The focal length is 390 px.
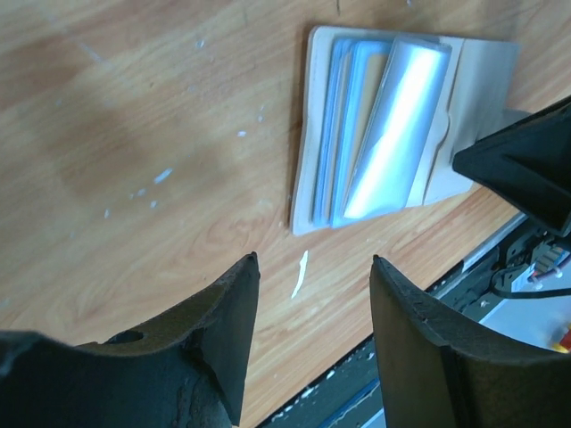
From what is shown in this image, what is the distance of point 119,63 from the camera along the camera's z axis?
13.9 centimetres

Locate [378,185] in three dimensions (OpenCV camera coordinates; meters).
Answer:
(0.050, -0.016, 0.205)

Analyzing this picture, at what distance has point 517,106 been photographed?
0.884 ft

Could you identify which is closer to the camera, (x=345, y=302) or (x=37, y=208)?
(x=37, y=208)

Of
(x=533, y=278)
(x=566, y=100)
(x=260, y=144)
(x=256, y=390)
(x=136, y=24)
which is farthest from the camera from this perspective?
(x=533, y=278)

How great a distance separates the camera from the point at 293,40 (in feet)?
0.543

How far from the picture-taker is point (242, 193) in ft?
0.618

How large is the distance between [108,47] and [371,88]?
108 mm

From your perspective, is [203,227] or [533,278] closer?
[203,227]

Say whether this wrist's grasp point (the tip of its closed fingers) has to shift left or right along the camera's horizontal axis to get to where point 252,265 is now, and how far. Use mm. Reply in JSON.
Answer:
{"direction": "left", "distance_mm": 23}

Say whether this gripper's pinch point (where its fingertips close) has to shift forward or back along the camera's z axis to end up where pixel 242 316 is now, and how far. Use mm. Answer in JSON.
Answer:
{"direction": "back", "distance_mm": 36}

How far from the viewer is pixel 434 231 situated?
289mm

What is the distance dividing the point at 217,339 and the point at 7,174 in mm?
105

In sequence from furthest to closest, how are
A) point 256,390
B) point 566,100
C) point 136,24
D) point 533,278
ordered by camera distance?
point 533,278 > point 256,390 > point 566,100 > point 136,24

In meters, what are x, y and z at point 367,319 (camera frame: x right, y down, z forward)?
(0.065, 0.083, 0.298)

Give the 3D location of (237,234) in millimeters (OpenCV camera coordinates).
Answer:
(-24, 11, 199)

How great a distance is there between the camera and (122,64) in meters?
0.139

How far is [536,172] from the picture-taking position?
0.200 metres

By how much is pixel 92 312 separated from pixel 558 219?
0.788 ft

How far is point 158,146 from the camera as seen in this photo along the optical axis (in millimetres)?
159

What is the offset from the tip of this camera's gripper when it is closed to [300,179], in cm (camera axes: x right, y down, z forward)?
(-0.4, -3.6, 4.5)

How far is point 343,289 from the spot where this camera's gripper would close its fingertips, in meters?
0.124

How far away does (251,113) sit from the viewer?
0.171 metres

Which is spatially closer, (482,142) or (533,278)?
(482,142)

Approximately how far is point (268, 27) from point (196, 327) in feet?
0.413

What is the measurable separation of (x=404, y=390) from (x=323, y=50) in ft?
0.452

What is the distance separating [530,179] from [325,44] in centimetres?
13.8
